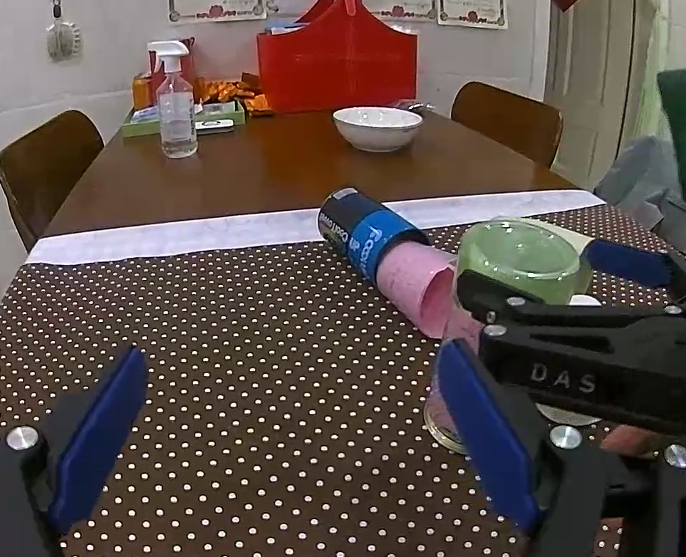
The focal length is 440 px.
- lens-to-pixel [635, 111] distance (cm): 177.7
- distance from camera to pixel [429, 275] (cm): 32.9
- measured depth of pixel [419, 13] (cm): 116.7
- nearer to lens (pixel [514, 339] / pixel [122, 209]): pixel [514, 339]
